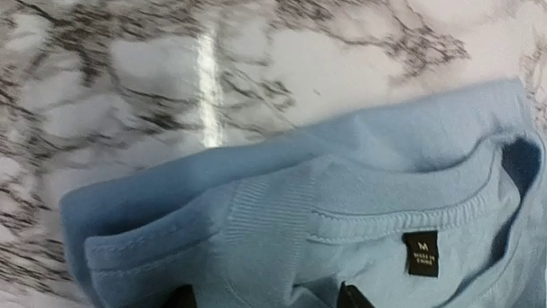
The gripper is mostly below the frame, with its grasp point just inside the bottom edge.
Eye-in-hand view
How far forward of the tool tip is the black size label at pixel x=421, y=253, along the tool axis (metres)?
0.026
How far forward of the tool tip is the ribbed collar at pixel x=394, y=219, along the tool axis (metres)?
0.029
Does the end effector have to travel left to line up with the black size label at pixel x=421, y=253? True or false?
False
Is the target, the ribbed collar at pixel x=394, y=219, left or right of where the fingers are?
right
